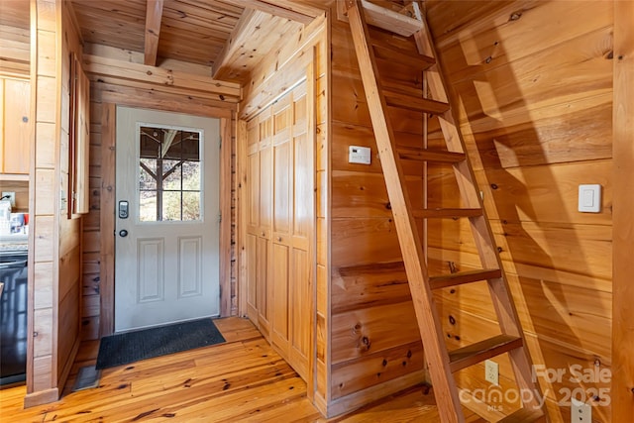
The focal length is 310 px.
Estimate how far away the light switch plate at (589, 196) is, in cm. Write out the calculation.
Endpoints: (590, 184), (590, 212)
True span ~ 12.2 cm
Span in the image = 212 - 184 = 28 px
Distance = focal length * true span / span in the image = 310 * 12.2 / 28 = 135.1 cm
